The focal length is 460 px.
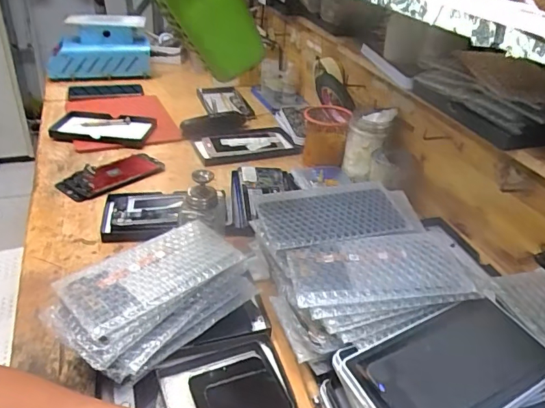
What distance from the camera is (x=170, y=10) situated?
1.359ft

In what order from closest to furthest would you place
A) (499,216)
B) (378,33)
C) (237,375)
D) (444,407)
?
(444,407), (237,375), (499,216), (378,33)

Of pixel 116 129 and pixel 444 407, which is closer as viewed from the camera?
pixel 444 407

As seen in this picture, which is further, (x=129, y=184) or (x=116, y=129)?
(x=116, y=129)

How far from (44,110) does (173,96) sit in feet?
0.946

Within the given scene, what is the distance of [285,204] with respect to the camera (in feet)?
1.752

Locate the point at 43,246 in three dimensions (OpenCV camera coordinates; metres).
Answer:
(-0.296, 0.054, 0.597)

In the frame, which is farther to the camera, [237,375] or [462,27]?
[237,375]

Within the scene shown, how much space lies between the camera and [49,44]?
1.885 m

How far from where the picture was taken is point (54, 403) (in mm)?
338

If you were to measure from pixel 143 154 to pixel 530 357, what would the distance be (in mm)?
651

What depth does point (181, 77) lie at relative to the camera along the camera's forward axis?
1.175m

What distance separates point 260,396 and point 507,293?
0.282 meters

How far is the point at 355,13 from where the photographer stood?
32.77 inches

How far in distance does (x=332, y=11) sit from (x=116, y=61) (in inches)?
20.34

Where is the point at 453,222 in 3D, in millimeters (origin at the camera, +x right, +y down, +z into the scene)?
(268, 28, 685)

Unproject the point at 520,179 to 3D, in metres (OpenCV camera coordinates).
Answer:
(0.304, -0.030, 0.567)

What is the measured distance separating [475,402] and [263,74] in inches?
36.25

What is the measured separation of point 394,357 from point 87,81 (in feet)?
3.020

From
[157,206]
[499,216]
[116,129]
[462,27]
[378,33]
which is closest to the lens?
[462,27]

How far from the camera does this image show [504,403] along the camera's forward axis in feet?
1.272

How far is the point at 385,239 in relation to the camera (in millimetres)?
513

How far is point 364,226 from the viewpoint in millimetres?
522
